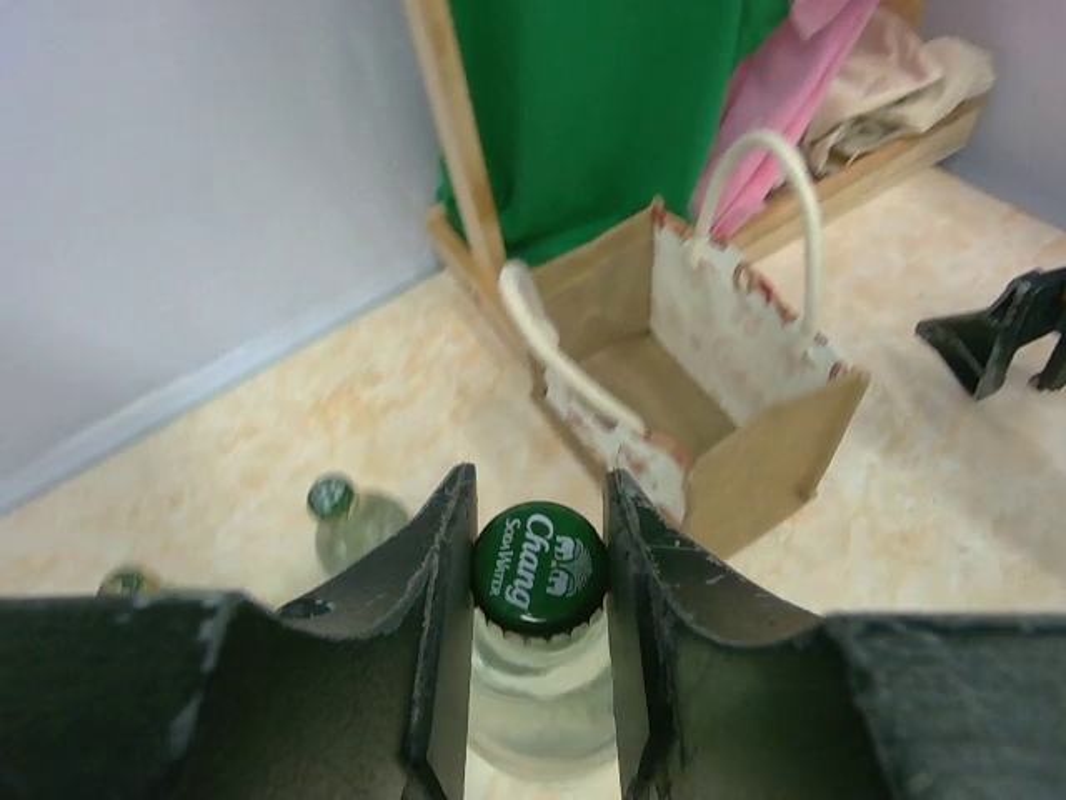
Operator: Estimate the green Chang cap at (538,582)'s real width, not how big it looks in the image. A rough figure will do.
Robot: 2 cm
Operator: Looking at this photo, is the green bottle at (357,520) or the bag at (678,375) farther from where the picture was taken?
[A] the green bottle
[B] the bag
Robot: B
